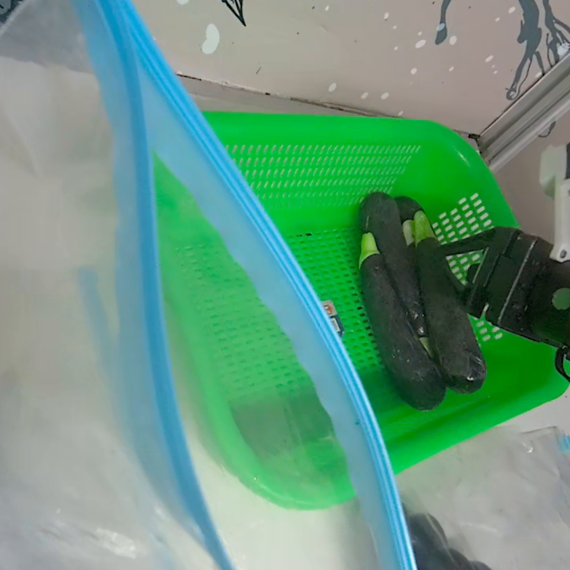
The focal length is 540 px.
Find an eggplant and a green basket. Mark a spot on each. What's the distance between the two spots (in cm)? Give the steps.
Eggplant: at (452, 338), depth: about 49.3 cm
Green basket: at (314, 162), depth: about 46.4 cm
Difference across the image: about 19.2 cm
Depth difference = 49.3 - 46.4 = 2.9 cm
Distance = sqrt(difference across the image^2 + depth difference^2) = sqrt(19.2^2 + 2.9^2) = 19.4 cm
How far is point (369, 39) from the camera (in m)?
0.583
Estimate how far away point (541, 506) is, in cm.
52.1
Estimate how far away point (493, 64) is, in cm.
65.9
